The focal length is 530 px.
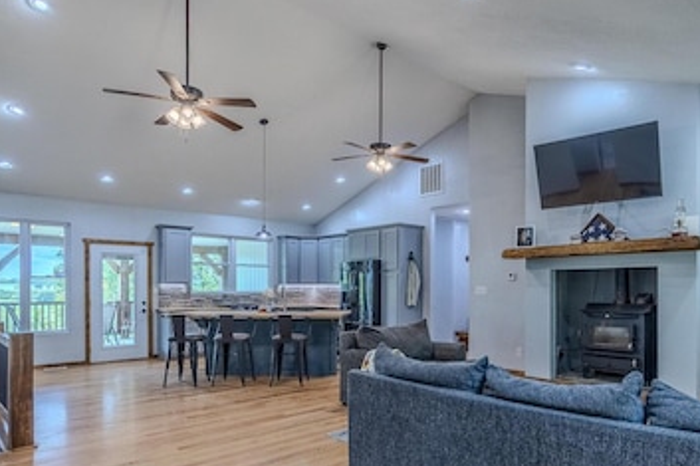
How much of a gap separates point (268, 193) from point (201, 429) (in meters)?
5.63

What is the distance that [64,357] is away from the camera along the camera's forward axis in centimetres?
850

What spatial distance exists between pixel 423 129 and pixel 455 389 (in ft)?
21.9

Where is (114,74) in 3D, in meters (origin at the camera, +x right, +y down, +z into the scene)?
(-2.47, -1.65, 6.12)

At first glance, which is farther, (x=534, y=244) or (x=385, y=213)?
(x=385, y=213)

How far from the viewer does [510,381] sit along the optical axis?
7.28ft

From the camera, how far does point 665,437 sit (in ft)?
5.34

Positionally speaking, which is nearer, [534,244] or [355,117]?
[534,244]

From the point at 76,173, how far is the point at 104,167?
0.42 m

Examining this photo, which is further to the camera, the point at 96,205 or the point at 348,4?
the point at 96,205

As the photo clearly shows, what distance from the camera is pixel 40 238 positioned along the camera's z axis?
8623 mm

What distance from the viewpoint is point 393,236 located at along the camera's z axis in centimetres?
892

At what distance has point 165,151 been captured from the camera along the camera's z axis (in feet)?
25.5

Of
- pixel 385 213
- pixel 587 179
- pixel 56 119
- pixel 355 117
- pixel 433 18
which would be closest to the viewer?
pixel 433 18

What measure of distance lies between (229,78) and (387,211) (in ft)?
13.0

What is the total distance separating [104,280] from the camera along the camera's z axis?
904 cm

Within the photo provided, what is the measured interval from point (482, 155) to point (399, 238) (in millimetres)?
2129

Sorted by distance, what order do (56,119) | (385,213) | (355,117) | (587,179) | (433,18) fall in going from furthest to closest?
(385,213) → (355,117) → (56,119) → (587,179) → (433,18)

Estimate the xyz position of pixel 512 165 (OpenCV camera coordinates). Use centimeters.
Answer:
(219, -87, 706)

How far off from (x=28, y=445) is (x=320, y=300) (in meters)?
5.35

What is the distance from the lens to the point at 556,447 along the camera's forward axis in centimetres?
189

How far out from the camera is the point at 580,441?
1829 millimetres

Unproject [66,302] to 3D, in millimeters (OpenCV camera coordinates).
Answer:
(-4379, 1132, 8680)
